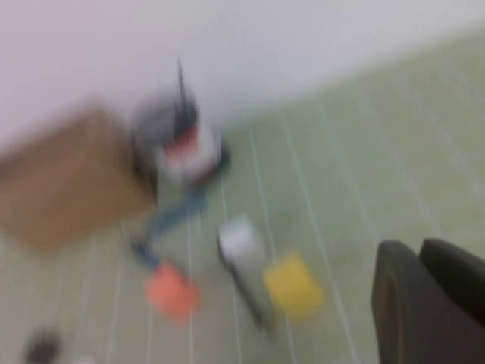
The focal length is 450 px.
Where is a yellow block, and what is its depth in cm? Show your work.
Pixel: (295, 292)
Edge pixels: (276, 263), (310, 314)
Apparent size = √((310 − 276)² + (314 − 263)²) = 61 px
Actual size ≈ 5.1 cm
Depth = focal length × actual size ÷ apparent size = 450 × 5.1 ÷ 61 = 37.6 cm
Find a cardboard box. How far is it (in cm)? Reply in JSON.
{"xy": [70, 183], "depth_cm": 54.4}
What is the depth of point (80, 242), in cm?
61.7
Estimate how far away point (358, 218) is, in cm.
44.0
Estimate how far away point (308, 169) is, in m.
0.52
